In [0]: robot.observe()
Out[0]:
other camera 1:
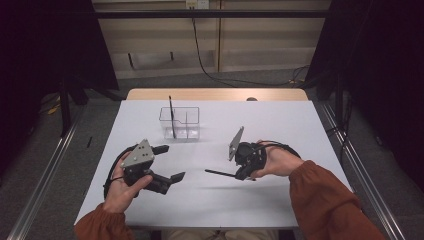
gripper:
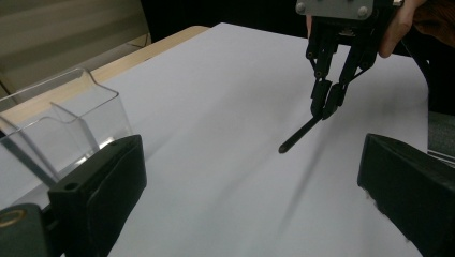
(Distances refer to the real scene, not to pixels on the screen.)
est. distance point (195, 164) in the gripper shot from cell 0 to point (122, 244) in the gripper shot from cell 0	4 in
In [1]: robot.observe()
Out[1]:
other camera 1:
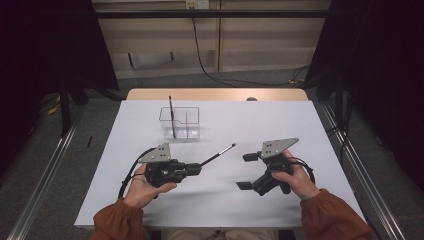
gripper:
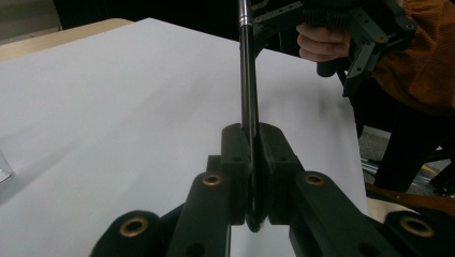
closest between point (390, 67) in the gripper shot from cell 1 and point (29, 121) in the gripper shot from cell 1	point (29, 121) in the gripper shot from cell 1
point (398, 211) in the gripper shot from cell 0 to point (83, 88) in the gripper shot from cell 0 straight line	11 in
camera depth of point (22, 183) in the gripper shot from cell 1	8 in
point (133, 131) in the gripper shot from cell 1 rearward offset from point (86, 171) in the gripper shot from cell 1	2 in
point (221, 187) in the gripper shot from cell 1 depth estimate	3 in
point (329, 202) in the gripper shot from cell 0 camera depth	9 in
